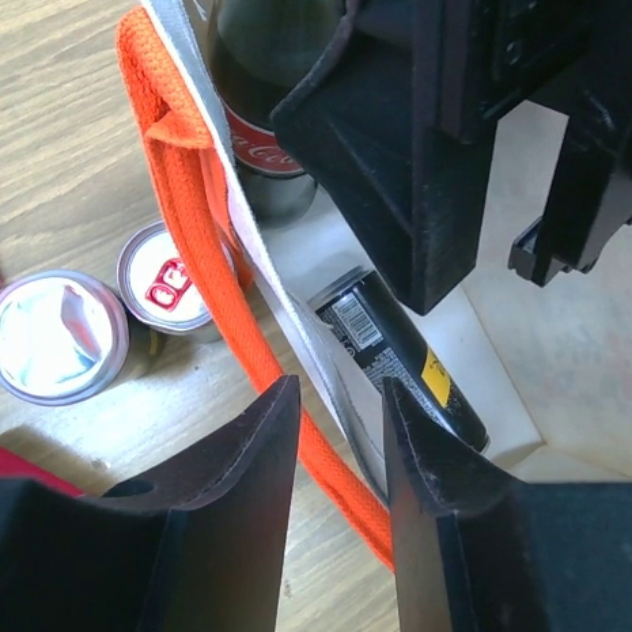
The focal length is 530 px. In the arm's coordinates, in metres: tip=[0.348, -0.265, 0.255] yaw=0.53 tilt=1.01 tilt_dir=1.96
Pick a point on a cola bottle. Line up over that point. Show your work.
Cola bottle: at (269, 34)
Where the gripper would land: (284, 385)
Error right in the picture: about -0.021 m
Error up in the picture: about 0.119 m
Picture right, in the arm's axes = (cos(yaw), sin(yaw)) = (cos(0.53), sin(0.53)) = (0.863, 0.506)
Picture up, in the arm's axes = (-sin(yaw), cos(yaw)) = (-0.506, 0.863)
Move = error right * picture right + error up * picture up = -0.021 * (0.863, 0.506) + 0.119 * (-0.506, 0.863) = (-0.078, 0.092) m
Goal = tip + move = (0.348, -0.265) + (-0.078, 0.092) = (0.270, -0.173) m
Distance to move = sqrt((-0.078)^2 + 0.092^2) = 0.121 m
Already lined up (within 0.02 m)? 0.121 >= 0.02, so no
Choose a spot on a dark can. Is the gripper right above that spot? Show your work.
Dark can: at (366, 317)
Where the gripper would land: (284, 385)
Error right in the picture: about 0.047 m
Error up in the picture: about 0.042 m
Picture right, in the arm's axes = (cos(yaw), sin(yaw)) = (cos(0.53), sin(0.53)) = (0.863, 0.506)
Picture up, in the arm's axes = (-sin(yaw), cos(yaw)) = (-0.506, 0.863)
Move = error right * picture right + error up * picture up = 0.047 * (0.863, 0.506) + 0.042 * (-0.506, 0.863) = (0.019, 0.060) m
Goal = tip + move = (0.348, -0.265) + (0.019, 0.060) = (0.367, -0.205) m
Distance to move = sqrt(0.019^2 + 0.060^2) = 0.063 m
Lined up (within 0.02 m)? 0.063 >= 0.02, so no
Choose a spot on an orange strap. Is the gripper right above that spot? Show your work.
Orange strap: at (185, 165)
Where the gripper would land: (284, 385)
Error right in the picture: about -0.043 m
Error up in the picture: about 0.060 m
Picture right, in the arm's axes = (cos(yaw), sin(yaw)) = (cos(0.53), sin(0.53)) = (0.863, 0.506)
Picture up, in the arm's axes = (-sin(yaw), cos(yaw)) = (-0.506, 0.863)
Move = error right * picture right + error up * picture up = -0.043 * (0.863, 0.506) + 0.060 * (-0.506, 0.863) = (-0.067, 0.030) m
Goal = tip + move = (0.348, -0.265) + (-0.067, 0.030) = (0.281, -0.235) m
Distance to move = sqrt((-0.067)^2 + 0.030^2) = 0.073 m
Lined up (within 0.02 m)? 0.073 >= 0.02, so no
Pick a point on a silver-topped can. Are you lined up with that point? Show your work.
Silver-topped can: at (64, 341)
Where the gripper would land: (284, 385)
Error right in the picture: about -0.098 m
Error up in the picture: about 0.018 m
Picture right, in the arm's axes = (cos(yaw), sin(yaw)) = (cos(0.53), sin(0.53)) = (0.863, 0.506)
Picture up, in the arm's axes = (-sin(yaw), cos(yaw)) = (-0.506, 0.863)
Move = error right * picture right + error up * picture up = -0.098 * (0.863, 0.506) + 0.018 * (-0.506, 0.863) = (-0.094, -0.034) m
Goal = tip + move = (0.348, -0.265) + (-0.094, -0.034) = (0.254, -0.299) m
Distance to move = sqrt((-0.094)^2 + (-0.034)^2) = 0.100 m
Lined up (within 0.02 m)? 0.100 >= 0.02, so no
